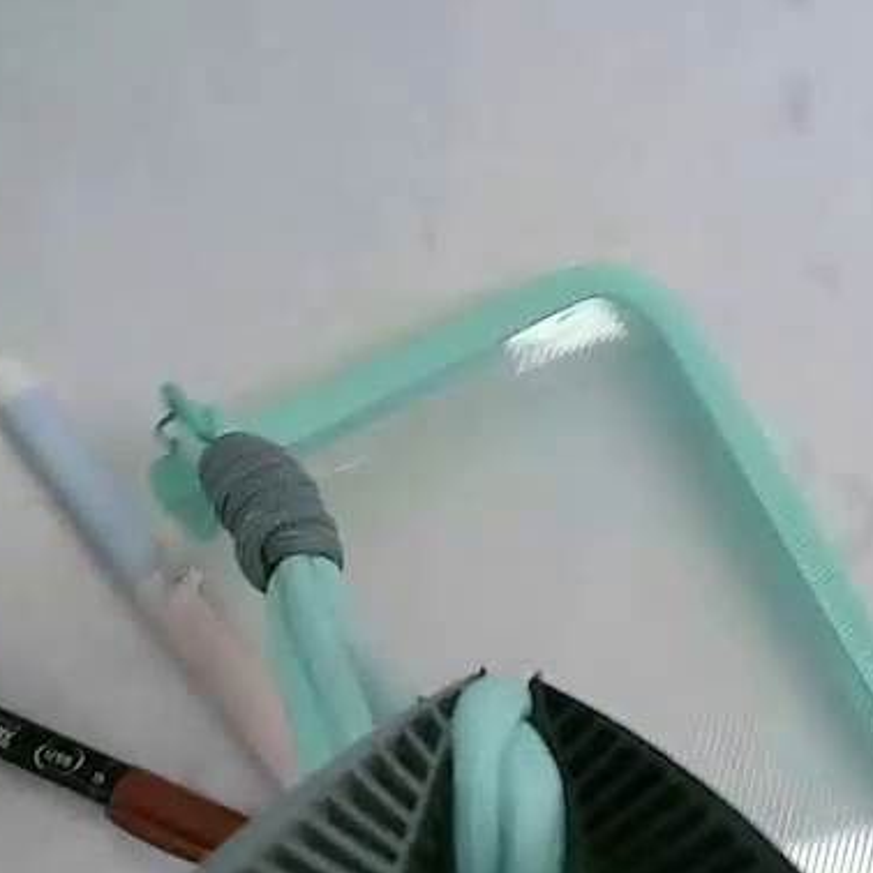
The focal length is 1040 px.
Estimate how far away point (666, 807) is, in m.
0.106
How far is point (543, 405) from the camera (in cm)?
25.4
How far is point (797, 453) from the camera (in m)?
0.252
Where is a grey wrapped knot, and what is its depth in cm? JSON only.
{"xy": [266, 493], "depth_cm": 16.1}
